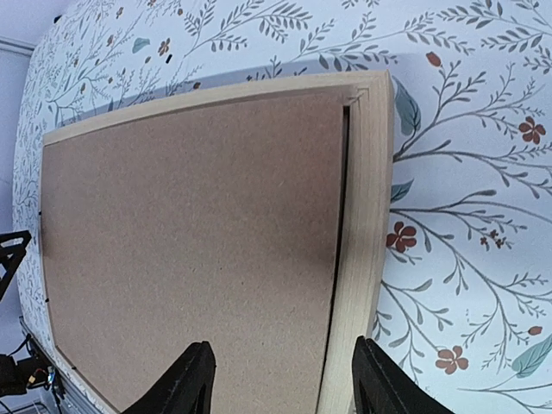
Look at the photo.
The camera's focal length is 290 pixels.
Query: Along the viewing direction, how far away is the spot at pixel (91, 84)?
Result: The spot at pixel (91, 84) sits about 11.5 in away.
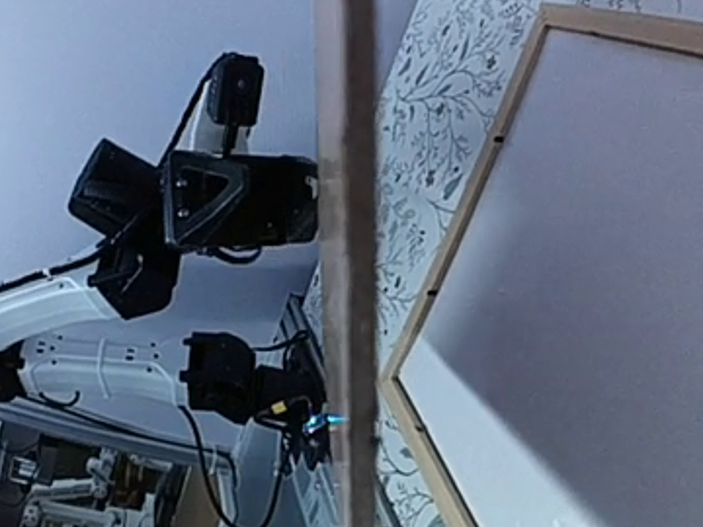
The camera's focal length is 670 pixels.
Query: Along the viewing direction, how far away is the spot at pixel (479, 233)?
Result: The spot at pixel (479, 233) sits about 20.7 in away.
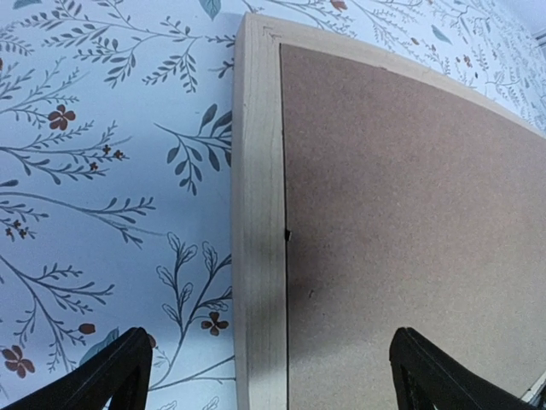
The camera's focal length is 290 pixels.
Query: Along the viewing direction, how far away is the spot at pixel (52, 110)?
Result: The spot at pixel (52, 110) sits about 4.5 in away.
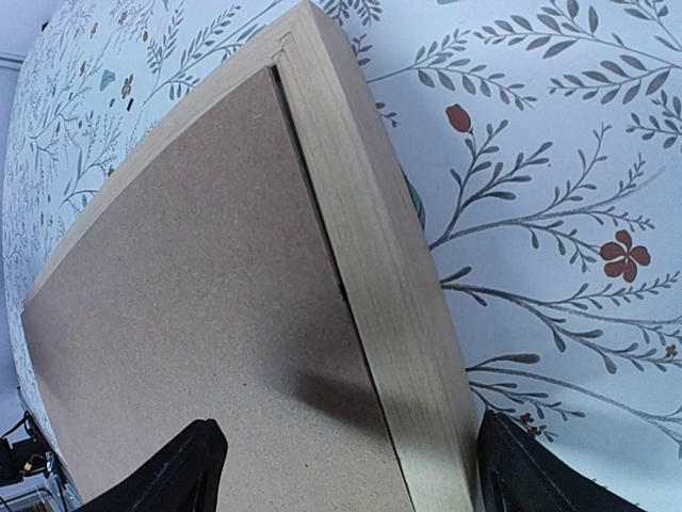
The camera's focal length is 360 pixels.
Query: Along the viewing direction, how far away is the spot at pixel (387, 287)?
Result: The spot at pixel (387, 287) sits about 3.6 in away.
